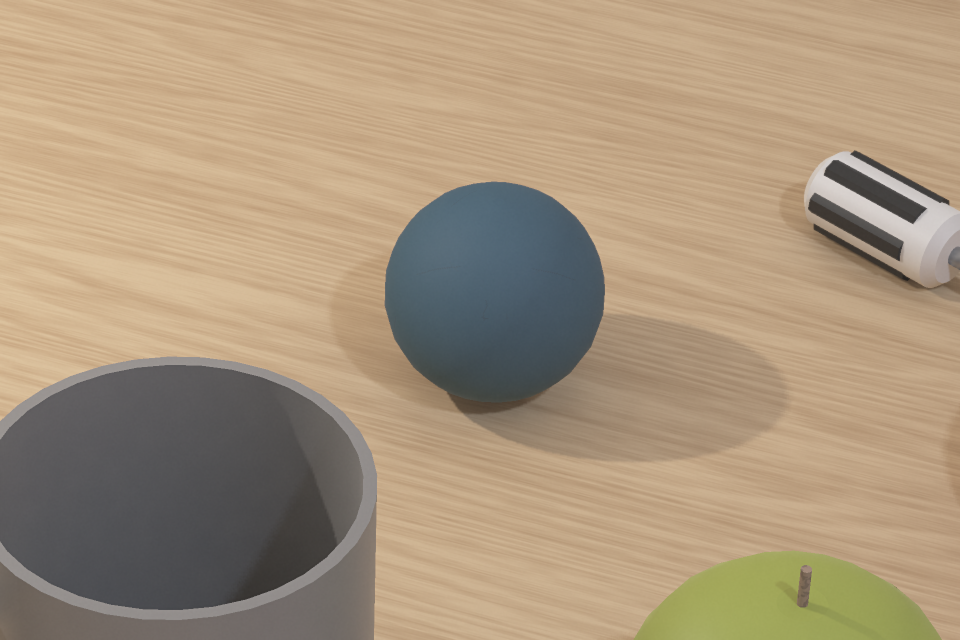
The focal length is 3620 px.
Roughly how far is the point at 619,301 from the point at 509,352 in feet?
0.258

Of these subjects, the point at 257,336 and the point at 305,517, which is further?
the point at 257,336

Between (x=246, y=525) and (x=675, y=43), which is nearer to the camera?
(x=246, y=525)

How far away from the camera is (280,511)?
0.824 m

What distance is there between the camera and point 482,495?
0.931 m

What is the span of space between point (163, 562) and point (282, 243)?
0.629ft

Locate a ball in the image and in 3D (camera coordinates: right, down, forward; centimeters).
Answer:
(494, 291), at (0.4, -0.7, 92.3)

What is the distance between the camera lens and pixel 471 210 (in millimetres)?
932

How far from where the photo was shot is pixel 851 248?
3.328 feet

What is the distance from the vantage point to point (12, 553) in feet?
2.644

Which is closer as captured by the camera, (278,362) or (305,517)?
(305,517)

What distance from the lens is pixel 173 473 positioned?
2.706 ft

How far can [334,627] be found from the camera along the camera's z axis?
765 mm

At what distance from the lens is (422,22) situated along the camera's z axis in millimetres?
1107

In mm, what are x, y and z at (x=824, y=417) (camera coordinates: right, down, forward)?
(92, 26, 961)

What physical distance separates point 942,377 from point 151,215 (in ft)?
0.746

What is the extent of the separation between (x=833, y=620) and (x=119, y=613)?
159mm

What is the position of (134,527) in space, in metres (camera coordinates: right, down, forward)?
(-0.079, 0.048, 0.832)
